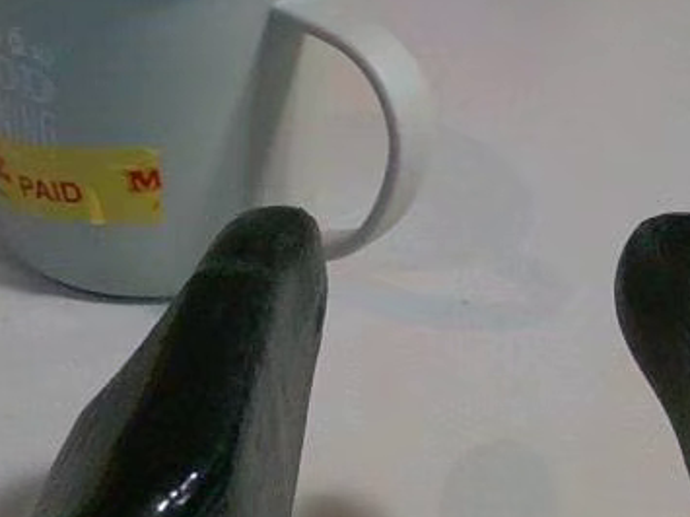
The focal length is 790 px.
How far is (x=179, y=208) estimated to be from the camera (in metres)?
0.162

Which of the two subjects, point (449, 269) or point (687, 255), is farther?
point (449, 269)

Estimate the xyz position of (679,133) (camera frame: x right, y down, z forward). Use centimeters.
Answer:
(12.3, -4.6, 27.8)

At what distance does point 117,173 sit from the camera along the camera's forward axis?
0.155 m

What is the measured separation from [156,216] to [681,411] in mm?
108

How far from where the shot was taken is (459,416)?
15.8 cm

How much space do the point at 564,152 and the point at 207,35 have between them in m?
0.151

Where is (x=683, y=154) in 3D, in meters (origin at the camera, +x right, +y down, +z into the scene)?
(0.118, -0.036, 0.264)

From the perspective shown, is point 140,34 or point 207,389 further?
point 140,34

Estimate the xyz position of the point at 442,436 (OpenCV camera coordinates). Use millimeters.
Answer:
(19, 34, 155)

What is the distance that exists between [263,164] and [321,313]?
6.5cm

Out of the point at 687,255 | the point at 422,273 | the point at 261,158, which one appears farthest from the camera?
the point at 422,273

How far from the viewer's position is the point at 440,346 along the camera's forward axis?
0.175 m

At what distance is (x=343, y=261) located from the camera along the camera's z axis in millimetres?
198

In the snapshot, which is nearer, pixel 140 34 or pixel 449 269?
pixel 140 34

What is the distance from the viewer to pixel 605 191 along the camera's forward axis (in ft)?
0.777

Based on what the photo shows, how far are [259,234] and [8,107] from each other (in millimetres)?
85

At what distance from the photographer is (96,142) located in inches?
5.92

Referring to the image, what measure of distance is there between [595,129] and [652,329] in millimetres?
193

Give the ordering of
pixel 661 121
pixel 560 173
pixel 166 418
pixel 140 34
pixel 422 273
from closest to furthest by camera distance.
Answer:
pixel 166 418 → pixel 140 34 → pixel 422 273 → pixel 560 173 → pixel 661 121

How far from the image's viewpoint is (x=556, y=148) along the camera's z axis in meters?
0.256

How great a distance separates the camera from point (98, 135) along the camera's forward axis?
0.149 m

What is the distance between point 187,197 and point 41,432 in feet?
0.161
